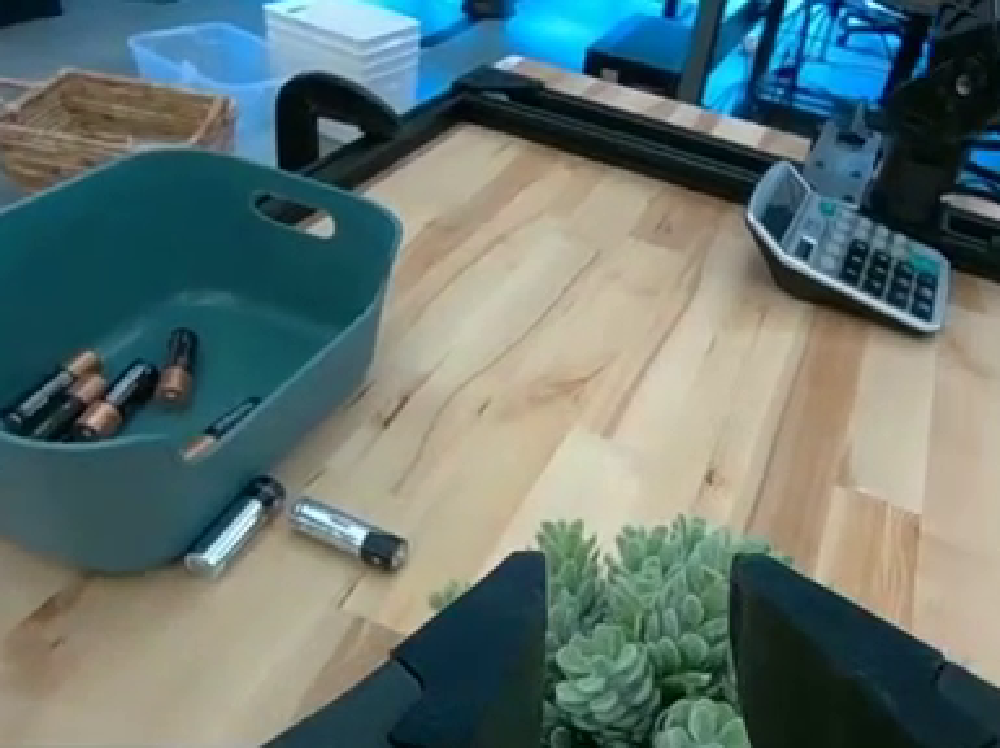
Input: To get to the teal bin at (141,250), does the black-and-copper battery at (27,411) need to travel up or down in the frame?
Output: up
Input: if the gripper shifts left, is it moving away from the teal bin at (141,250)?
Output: no
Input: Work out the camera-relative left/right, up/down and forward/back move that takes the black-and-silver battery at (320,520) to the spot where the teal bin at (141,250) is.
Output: 11.3 centimeters to the left / 12.8 centimeters up / 7.8 centimeters forward
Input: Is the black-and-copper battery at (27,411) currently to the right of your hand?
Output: no
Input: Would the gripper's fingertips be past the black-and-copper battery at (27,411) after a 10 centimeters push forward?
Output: no
